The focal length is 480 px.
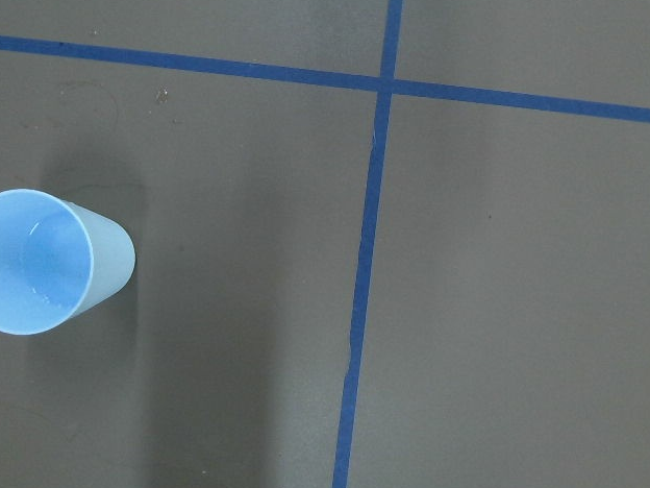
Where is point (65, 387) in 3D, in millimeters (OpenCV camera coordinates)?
(-182, 100, 337)

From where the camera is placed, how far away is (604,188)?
335mm

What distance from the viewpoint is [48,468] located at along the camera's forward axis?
13.29 inches

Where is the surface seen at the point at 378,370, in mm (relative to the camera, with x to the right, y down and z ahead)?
(38, 89, 337)

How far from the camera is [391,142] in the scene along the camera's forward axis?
335 mm

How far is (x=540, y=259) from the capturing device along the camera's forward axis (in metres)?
0.34

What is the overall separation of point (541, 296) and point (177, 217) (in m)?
0.26

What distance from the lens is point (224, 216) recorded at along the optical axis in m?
0.34

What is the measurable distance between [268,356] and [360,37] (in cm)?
23.2

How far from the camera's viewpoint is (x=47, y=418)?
0.34 metres

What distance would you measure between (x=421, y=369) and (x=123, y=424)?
21.2 cm

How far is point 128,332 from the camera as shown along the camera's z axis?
1.104 feet

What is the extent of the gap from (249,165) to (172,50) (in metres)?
0.10

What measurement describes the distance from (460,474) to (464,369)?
7.4 cm

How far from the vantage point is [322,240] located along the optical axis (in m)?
0.34

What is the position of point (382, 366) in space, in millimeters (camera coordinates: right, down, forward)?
(40, 86, 337)

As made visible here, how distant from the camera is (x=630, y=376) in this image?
337 mm

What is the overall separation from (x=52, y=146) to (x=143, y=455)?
8.86 inches
